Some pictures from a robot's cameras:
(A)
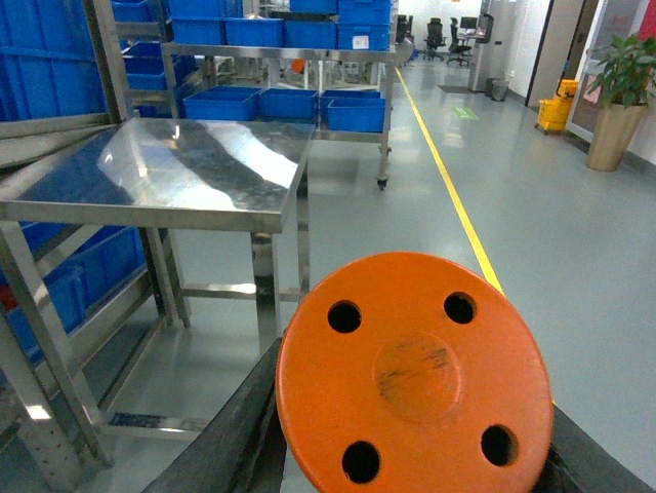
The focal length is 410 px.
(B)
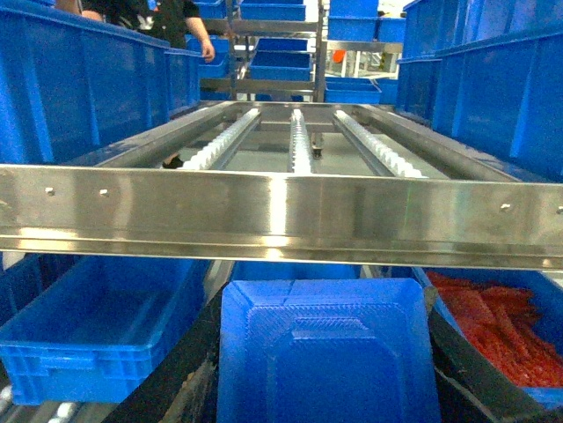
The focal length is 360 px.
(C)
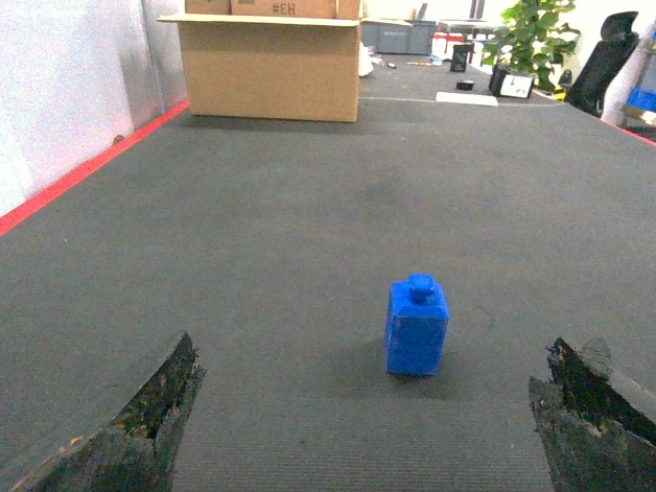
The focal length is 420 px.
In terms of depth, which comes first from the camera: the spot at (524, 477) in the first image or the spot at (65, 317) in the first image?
the spot at (524, 477) in the first image
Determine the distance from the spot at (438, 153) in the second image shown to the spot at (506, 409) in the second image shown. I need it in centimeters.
57.3 centimeters
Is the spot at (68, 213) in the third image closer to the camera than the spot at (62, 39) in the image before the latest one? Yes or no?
no
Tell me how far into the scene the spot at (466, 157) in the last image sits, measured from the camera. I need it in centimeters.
92.8 centimeters
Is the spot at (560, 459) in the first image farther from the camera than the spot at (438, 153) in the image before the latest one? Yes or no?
no
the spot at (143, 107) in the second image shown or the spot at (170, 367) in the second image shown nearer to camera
the spot at (170, 367) in the second image shown
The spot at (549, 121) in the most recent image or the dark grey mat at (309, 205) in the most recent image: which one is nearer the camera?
the dark grey mat at (309, 205) in the most recent image
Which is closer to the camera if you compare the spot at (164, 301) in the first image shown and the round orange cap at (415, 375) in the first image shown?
the round orange cap at (415, 375) in the first image shown
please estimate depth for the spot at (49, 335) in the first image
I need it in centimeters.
85.7 centimeters
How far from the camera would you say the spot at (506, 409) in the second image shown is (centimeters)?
6.3 centimeters
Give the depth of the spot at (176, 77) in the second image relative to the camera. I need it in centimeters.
95.6 centimeters
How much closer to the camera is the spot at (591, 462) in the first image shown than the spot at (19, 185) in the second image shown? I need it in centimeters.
29.1 centimeters
